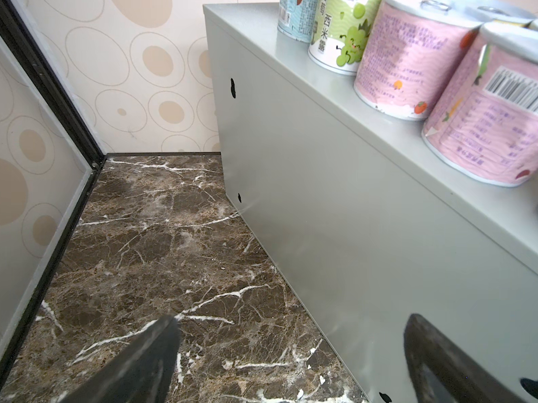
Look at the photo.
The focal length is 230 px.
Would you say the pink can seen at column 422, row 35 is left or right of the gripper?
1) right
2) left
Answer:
1
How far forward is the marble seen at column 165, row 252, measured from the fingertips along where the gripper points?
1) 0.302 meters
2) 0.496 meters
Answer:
1
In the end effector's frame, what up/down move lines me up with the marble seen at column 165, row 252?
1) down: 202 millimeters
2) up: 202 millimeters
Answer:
1
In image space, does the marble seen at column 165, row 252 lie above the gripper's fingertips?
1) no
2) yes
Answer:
2
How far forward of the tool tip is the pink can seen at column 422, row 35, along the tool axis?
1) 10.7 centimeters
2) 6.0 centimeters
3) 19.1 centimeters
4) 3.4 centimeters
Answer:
1
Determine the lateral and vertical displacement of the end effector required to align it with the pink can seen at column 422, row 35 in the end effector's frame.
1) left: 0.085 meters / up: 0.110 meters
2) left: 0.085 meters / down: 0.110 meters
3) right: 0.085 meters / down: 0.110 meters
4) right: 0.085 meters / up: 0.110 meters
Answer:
4
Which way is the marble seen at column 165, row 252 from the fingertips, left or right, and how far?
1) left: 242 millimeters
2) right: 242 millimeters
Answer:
1
